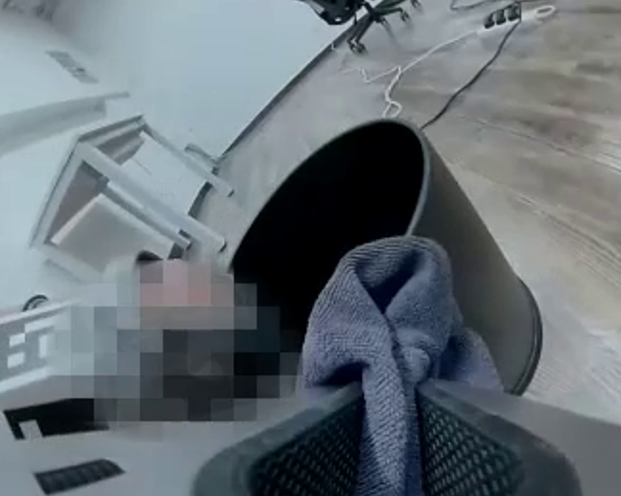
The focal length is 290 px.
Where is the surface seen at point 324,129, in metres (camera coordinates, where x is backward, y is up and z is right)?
(-1.265, 0.535, 0.049)

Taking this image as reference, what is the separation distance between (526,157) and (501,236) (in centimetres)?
15.8

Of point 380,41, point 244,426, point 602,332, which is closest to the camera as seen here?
point 244,426

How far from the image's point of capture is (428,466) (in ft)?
0.27

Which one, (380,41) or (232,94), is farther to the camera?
(232,94)

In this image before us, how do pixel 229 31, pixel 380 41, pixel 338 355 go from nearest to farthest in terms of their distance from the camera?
pixel 338 355 < pixel 380 41 < pixel 229 31

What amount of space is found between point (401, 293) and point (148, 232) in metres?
2.27

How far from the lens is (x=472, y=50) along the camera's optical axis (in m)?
0.69

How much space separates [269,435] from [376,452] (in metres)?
0.04

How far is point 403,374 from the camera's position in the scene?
0.305 feet

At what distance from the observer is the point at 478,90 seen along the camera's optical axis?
564mm

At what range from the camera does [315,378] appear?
103 millimetres

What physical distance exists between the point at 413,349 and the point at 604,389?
25.9 cm

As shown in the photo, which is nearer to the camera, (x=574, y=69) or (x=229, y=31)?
(x=574, y=69)

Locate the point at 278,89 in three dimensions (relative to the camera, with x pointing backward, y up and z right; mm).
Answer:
(-3243, 1855, -442)

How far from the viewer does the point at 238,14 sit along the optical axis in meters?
2.73

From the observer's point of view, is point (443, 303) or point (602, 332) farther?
point (602, 332)

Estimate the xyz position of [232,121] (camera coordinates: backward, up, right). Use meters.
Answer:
(-3.356, 1.469, -0.963)

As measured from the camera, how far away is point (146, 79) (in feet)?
9.71

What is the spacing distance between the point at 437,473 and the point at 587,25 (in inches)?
35.85

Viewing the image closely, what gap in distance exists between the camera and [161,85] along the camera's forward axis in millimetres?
3019

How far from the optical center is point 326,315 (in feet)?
0.35
